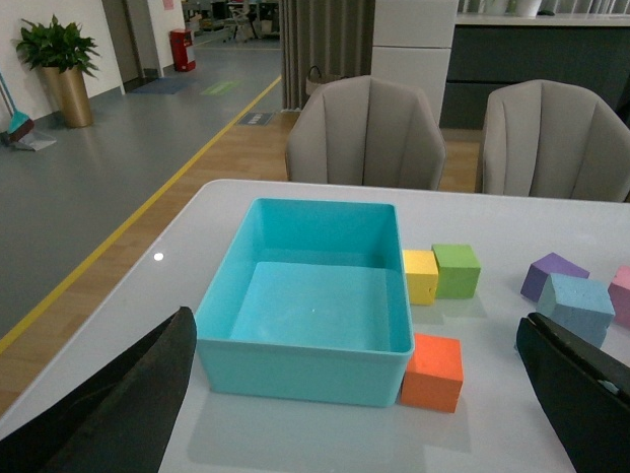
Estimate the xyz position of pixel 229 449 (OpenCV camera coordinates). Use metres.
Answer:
(-0.090, 0.224, 0.422)

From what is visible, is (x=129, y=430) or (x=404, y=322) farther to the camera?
(x=404, y=322)

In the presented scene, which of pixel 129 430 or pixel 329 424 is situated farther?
pixel 329 424

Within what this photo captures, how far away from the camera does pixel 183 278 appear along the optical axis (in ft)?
2.214

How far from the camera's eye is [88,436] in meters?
0.062

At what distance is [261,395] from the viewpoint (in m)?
0.467

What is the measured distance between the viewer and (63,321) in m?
1.644

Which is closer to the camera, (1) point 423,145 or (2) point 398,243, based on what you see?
(2) point 398,243

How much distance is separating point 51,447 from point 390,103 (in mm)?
1023

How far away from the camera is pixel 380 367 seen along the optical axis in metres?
0.409

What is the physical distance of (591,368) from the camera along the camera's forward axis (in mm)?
77

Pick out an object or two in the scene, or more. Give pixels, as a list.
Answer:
- turquoise bin (297, 370)

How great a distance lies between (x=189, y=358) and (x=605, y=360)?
0.293ft

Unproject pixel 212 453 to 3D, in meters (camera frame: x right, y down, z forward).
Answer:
(-0.107, 0.226, 0.418)

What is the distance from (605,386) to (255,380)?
1.366ft

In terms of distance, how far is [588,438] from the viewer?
0.256 feet

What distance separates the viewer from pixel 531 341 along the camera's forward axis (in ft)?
0.311

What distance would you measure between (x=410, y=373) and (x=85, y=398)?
40.5cm
